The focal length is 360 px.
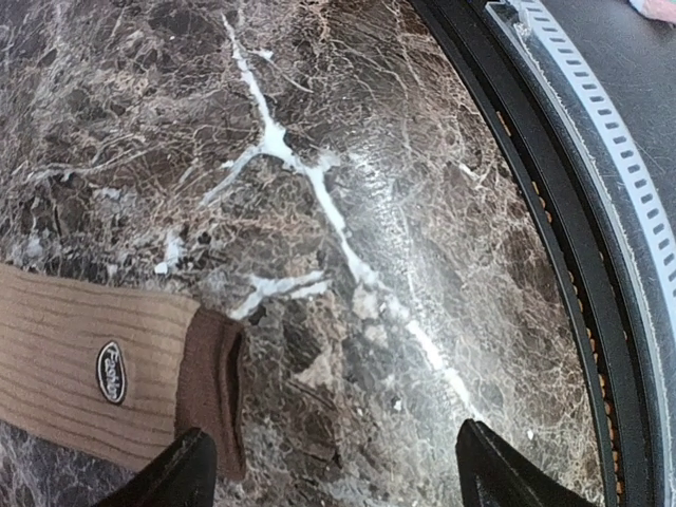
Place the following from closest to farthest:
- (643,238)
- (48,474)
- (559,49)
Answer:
(48,474) → (643,238) → (559,49)

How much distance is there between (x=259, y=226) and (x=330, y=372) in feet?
0.220

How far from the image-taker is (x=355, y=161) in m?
0.162

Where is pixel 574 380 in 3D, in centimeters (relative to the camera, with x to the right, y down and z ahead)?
(12.4, 6.4, 14.7)

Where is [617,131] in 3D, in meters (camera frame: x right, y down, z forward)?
(0.198, -0.085, 0.184)

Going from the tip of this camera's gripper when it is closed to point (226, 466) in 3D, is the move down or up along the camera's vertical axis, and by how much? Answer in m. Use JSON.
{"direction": "down", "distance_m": 0.032}

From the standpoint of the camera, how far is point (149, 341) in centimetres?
13.6

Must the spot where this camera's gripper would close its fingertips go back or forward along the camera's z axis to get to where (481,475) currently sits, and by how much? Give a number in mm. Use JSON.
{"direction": "back", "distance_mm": 17}

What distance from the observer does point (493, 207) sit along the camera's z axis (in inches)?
6.44

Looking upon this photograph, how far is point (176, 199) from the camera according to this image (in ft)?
0.496

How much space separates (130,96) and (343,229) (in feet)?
0.444

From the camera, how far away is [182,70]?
0.549 feet

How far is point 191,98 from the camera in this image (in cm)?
16.4

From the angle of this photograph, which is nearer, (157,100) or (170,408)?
(170,408)

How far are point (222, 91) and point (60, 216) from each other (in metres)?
0.103

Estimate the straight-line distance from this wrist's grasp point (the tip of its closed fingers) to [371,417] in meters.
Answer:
0.049

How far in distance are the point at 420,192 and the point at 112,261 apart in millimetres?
144

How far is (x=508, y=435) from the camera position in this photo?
0.456 feet

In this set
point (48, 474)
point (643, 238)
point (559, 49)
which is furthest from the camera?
point (559, 49)

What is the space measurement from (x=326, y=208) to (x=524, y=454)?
5.89 inches

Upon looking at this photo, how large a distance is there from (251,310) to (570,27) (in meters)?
0.312

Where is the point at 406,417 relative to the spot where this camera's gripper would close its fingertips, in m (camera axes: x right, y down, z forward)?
(0.030, 0.014, 0.046)

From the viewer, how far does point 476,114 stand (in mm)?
176

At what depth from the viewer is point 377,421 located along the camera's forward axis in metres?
0.137

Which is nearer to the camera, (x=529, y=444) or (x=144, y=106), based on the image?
(x=529, y=444)

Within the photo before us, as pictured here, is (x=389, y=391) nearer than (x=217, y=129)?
Yes

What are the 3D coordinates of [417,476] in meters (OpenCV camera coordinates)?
(0.038, 0.095, 0.132)
